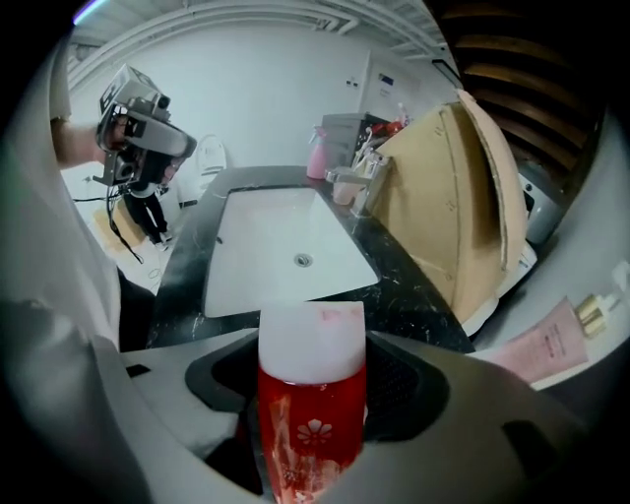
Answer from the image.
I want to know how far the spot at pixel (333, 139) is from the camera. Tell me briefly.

Its depth is about 772 mm.

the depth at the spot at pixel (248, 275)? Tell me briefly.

Close to 283 mm.

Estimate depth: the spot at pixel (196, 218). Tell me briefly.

The spot at pixel (196, 218) sits about 308 mm away.

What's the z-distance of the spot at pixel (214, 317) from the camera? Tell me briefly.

Its depth is about 171 mm.

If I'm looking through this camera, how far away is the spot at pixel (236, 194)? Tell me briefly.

441 mm, roughly.

